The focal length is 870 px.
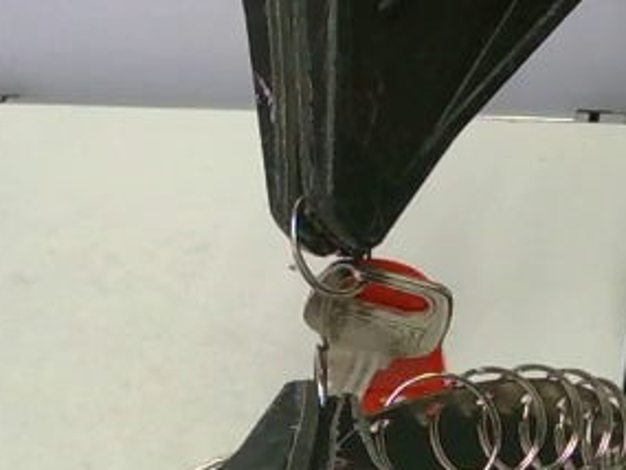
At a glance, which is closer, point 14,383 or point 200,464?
point 200,464

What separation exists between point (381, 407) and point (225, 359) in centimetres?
42.5

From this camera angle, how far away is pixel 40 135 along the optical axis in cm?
84.6

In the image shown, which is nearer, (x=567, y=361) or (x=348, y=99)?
(x=348, y=99)

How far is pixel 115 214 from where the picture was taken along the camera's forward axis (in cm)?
72.1

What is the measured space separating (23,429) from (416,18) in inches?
19.42

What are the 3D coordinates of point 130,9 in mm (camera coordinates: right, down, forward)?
(-173, -213, 852)

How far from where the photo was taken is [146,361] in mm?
587

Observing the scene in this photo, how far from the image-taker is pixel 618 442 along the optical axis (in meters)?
0.16

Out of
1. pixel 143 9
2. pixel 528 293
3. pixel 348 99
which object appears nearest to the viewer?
pixel 348 99

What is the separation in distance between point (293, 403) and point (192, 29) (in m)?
0.75

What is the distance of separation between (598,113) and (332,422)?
67.7 centimetres

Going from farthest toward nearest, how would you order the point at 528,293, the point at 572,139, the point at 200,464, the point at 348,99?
the point at 572,139 → the point at 528,293 → the point at 200,464 → the point at 348,99

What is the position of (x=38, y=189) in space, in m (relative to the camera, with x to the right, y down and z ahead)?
(-0.240, -0.038, 0.772)

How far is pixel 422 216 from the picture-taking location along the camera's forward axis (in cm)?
64.4

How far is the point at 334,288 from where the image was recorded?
0.515ft

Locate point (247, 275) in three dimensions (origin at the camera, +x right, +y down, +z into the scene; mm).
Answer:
(-47, 30, 632)

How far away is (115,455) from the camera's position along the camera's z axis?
0.53 metres

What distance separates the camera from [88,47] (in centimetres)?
90.1

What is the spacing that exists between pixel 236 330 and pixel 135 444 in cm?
10.5

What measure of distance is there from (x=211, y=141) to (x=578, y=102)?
32.3 centimetres

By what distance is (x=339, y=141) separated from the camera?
0.14 meters

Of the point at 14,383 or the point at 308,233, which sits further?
the point at 14,383
